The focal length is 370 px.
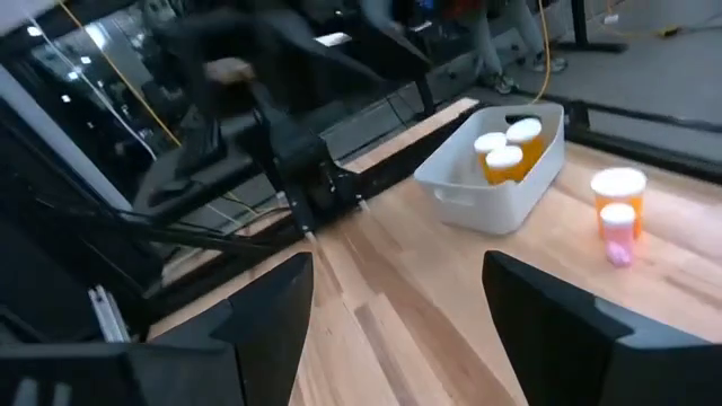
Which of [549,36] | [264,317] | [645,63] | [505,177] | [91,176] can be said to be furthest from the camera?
[549,36]

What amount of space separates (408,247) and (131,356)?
48.5 centimetres

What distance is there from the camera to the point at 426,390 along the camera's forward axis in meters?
0.34

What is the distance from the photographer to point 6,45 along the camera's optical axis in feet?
8.63

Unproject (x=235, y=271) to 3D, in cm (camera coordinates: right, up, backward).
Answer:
(-22.8, -11.6, -62.7)

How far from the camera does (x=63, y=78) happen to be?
2956 mm

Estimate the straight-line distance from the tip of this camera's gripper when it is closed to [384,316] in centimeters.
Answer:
34.0

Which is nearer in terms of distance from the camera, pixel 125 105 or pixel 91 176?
pixel 91 176

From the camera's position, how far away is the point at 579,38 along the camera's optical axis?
116.03 inches

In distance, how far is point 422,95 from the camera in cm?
287.7

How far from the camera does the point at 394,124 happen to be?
316.5 cm

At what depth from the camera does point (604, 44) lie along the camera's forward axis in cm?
278.6

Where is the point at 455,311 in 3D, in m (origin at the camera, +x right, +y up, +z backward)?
(0.095, -0.117, -0.395)

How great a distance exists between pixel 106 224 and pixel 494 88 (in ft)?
9.82

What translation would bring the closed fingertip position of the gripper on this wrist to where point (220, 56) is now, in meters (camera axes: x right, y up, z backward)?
(-0.102, 0.110, -0.116)

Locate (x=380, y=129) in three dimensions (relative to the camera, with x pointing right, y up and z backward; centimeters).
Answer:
(11.4, 65.5, -320.9)

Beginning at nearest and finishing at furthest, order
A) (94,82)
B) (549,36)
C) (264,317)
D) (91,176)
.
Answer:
1. (264,317)
2. (91,176)
3. (94,82)
4. (549,36)

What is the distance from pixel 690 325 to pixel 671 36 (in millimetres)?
3146

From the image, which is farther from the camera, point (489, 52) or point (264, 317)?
point (489, 52)

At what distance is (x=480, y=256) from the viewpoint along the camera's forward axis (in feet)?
1.46

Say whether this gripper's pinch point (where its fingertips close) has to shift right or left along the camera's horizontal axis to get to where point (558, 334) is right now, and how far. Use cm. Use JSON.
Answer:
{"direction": "right", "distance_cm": 2.6}

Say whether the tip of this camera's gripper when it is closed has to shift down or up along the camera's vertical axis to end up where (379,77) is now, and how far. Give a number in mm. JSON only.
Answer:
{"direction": "up", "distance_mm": 101}

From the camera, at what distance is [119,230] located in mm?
531

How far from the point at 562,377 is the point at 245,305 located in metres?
0.06

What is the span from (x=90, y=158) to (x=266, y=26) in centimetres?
358.5

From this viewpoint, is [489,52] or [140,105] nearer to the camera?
[489,52]

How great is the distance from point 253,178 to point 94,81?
10.075ft
